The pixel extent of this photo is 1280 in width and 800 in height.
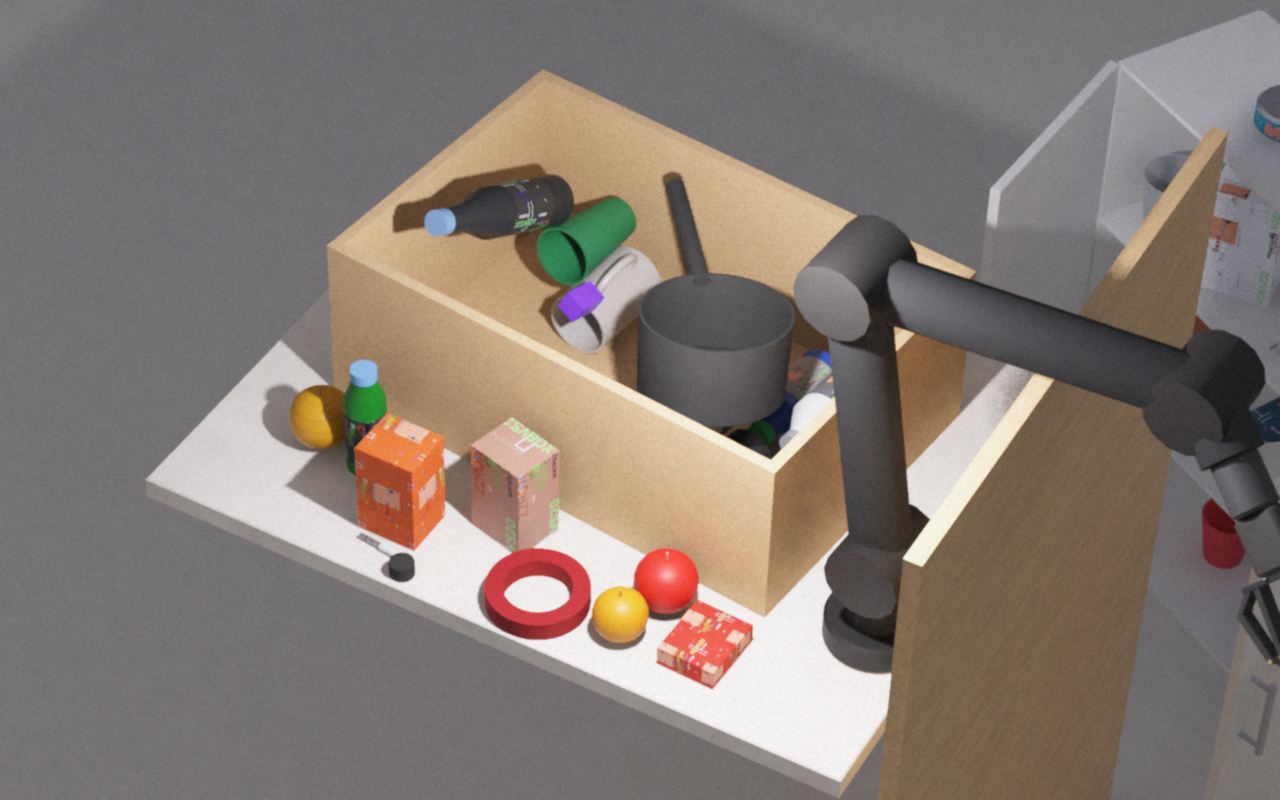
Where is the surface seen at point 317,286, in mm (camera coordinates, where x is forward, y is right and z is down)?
(5283, -491, -173)

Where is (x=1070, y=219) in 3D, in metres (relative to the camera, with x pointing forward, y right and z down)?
(4.546, 0.564, -0.236)

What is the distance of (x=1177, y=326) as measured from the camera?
3.928 meters

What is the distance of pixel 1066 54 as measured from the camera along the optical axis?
5.747 meters

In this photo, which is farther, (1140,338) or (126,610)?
(126,610)

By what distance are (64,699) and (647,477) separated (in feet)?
4.098

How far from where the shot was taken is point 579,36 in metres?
5.753

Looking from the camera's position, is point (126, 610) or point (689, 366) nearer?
point (689, 366)

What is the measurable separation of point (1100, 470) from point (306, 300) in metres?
1.758

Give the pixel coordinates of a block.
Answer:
(581, 301)

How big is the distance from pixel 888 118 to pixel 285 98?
97.6 cm

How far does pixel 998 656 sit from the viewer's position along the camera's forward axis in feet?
12.226

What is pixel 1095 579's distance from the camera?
4.020 meters

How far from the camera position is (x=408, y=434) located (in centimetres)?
377.7

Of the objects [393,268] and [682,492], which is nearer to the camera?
[682,492]

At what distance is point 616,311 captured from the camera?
4.024 m

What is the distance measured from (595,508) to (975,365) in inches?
20.61

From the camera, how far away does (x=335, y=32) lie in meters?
5.746
